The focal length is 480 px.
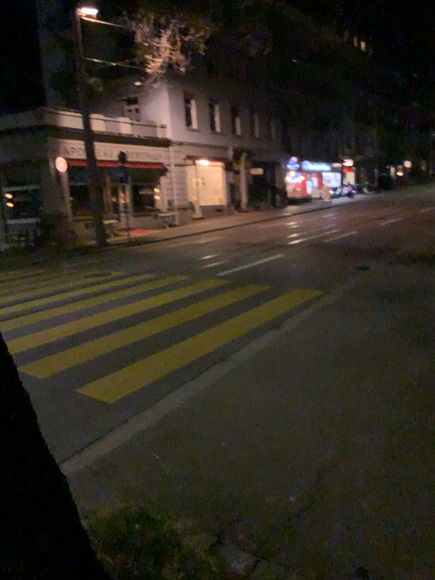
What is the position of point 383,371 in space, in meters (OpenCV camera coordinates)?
(1.48, 0.78, 4.31)

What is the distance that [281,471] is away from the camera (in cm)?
282

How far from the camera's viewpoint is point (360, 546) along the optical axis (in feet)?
6.91

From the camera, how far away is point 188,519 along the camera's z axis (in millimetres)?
2330

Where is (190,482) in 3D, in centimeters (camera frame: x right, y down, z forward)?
(-15, 111, 271)

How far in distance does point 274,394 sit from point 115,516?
215 cm

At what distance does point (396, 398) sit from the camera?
12.1 ft

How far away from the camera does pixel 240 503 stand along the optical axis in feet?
8.13

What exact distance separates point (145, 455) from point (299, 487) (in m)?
1.02

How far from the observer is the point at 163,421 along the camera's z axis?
376 centimetres

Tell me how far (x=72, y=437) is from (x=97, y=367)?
4.33ft

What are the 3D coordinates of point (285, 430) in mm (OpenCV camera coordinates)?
(481, 1025, 3385)

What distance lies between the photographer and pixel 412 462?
2.79 meters

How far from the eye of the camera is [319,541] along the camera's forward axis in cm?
215

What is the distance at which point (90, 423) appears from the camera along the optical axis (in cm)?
393
